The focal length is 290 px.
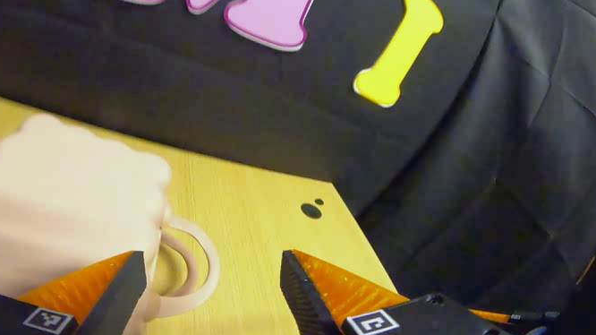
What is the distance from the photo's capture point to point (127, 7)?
0.932ft

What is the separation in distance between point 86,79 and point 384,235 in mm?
954

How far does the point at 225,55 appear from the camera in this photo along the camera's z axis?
0.406 meters

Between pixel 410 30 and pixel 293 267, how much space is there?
1.792 ft

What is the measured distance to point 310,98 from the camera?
0.538m

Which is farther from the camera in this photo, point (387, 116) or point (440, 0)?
point (387, 116)

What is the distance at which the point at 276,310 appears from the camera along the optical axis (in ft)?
1.362

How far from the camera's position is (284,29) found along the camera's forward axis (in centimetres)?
40.0

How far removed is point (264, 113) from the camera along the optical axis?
1.751 feet

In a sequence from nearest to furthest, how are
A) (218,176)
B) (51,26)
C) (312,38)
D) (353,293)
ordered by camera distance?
(353,293) → (51,26) → (312,38) → (218,176)

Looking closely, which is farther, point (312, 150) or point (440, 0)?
point (312, 150)

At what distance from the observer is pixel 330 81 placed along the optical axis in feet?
1.700

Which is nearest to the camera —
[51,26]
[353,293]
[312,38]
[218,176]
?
[353,293]

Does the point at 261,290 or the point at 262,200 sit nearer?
the point at 261,290

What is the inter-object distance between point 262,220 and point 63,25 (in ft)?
1.749

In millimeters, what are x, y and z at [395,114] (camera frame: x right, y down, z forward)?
(238, -133, 659)

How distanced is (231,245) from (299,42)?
1.328ft

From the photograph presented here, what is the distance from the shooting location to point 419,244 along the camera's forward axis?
843 mm

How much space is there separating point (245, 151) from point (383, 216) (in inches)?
22.58

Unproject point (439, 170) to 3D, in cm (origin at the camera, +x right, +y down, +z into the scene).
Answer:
(44.6, 2.7, 82.5)

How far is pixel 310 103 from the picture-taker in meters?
0.547

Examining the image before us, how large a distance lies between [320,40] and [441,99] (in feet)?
1.410

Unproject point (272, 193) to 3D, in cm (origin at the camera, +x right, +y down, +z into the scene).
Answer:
(-5.6, 6.8, 65.4)
